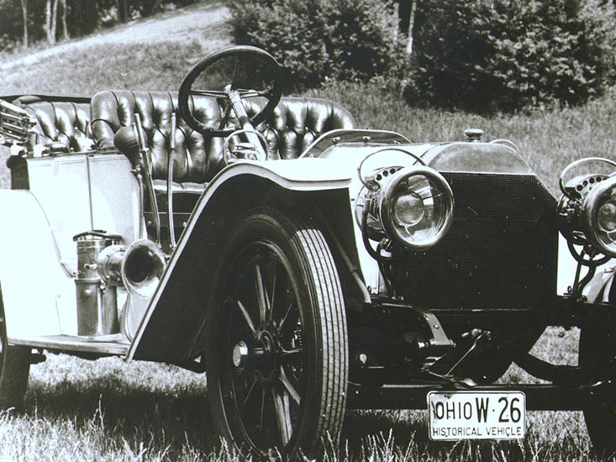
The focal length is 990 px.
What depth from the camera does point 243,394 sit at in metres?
3.67

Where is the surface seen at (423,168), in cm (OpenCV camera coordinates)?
(38, -20, 321)

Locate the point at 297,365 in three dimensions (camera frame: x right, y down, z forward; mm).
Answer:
(-37, 463, 3401)

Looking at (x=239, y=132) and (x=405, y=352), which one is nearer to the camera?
(x=405, y=352)

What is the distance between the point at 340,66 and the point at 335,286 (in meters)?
16.3

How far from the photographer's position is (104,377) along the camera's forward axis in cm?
641

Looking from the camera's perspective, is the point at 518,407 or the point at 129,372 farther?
the point at 129,372

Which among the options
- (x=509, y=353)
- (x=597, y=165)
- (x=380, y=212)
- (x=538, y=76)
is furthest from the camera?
(x=538, y=76)

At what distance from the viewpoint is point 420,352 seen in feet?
11.0

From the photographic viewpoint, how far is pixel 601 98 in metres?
14.8

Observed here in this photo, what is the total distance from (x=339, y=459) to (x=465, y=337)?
0.71m

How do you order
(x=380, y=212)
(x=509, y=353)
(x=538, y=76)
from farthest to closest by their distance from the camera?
1. (x=538, y=76)
2. (x=509, y=353)
3. (x=380, y=212)

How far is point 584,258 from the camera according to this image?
3.77m

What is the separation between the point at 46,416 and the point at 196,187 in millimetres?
1419

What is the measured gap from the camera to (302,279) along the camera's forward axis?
316cm

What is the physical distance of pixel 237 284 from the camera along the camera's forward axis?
3.65 m

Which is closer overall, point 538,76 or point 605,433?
point 605,433

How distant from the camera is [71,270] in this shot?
5.16m

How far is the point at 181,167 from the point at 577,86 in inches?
402

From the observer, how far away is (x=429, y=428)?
327 centimetres

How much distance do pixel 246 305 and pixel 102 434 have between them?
96 centimetres

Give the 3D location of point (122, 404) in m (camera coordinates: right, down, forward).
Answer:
(-1.00, 0.94, 5.38)

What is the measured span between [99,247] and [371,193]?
81.4 inches
